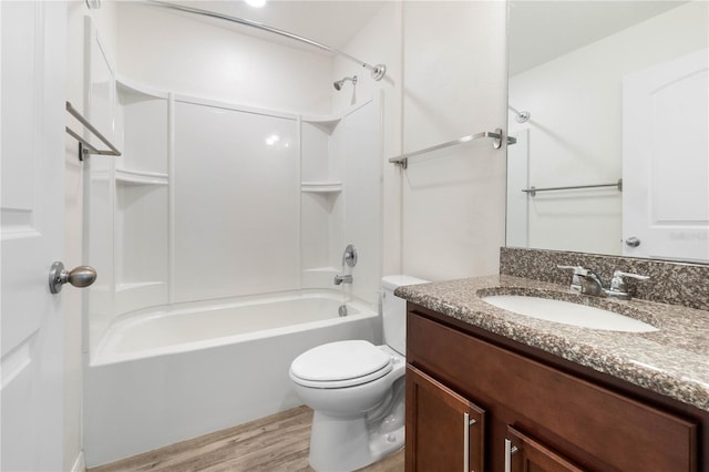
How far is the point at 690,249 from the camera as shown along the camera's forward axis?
83 cm

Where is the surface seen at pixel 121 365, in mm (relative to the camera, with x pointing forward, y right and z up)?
(1419, -1054, -584)

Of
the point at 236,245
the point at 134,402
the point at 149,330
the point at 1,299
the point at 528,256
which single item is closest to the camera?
the point at 1,299

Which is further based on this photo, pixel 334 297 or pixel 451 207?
pixel 334 297

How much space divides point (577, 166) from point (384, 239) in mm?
1131

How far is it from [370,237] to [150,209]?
60.6 inches

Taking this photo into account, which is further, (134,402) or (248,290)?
(248,290)

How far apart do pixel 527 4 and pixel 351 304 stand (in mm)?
1947

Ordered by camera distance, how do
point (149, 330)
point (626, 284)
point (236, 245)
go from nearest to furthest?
point (626, 284) < point (149, 330) < point (236, 245)

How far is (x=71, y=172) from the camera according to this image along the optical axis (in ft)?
4.05

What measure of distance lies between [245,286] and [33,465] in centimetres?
198

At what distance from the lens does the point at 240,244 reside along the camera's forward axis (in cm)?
248

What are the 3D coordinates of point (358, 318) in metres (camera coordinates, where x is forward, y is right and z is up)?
(2.02, 0.02, -0.53)

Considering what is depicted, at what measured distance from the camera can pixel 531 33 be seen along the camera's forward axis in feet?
4.07

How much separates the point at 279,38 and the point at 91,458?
2812 mm

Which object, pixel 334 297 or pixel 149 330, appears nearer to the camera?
pixel 149 330

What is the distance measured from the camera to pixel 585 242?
1.04 meters

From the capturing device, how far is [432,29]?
1.73 m

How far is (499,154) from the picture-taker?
137 centimetres

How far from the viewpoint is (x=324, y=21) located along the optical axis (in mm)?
2225

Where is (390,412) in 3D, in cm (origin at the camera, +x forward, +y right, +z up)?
(157, 18, -88)

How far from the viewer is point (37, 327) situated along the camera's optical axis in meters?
0.55

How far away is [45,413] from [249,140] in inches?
87.1
